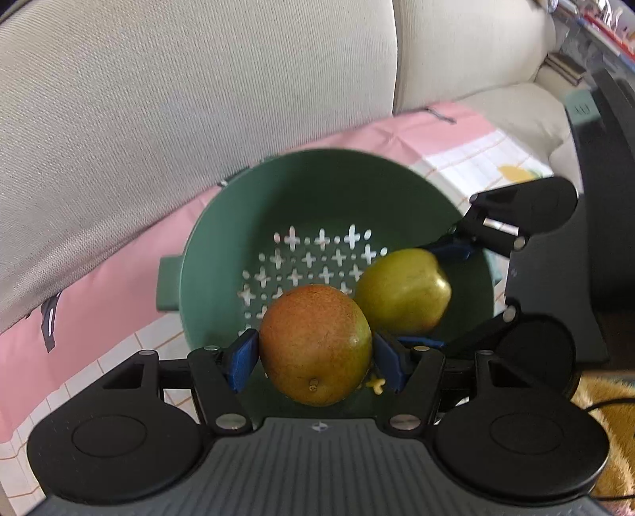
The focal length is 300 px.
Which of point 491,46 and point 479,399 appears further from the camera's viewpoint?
point 491,46

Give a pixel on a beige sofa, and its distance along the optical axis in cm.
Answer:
(179, 99), 23.3 cm

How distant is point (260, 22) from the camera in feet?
0.743

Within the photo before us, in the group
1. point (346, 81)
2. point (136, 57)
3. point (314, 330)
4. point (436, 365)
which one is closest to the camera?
point (436, 365)

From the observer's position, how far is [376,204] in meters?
0.246

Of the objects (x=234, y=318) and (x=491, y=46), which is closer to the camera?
(x=234, y=318)

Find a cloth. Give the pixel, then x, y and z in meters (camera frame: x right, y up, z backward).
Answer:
(99, 294), at (-0.215, -0.029, -0.229)

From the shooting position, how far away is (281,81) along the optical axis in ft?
0.935

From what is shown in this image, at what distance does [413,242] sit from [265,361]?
168 millimetres

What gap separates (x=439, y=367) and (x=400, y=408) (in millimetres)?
28

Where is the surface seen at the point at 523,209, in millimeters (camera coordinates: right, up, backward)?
(106, 29, -126)

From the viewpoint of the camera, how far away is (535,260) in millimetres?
106

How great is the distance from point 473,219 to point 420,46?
14.87 inches

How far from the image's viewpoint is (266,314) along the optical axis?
0.137m

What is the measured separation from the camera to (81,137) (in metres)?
0.189

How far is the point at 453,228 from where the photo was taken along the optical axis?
181mm

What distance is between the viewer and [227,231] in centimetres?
20.2

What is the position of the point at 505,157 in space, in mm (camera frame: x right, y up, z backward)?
(284, 164, -367)

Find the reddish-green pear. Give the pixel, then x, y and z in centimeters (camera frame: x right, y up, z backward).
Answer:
(316, 343), at (-0.2, -3.2, -11.9)

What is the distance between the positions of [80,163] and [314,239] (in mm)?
247

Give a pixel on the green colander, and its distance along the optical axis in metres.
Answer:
[222,254], 0.202 metres
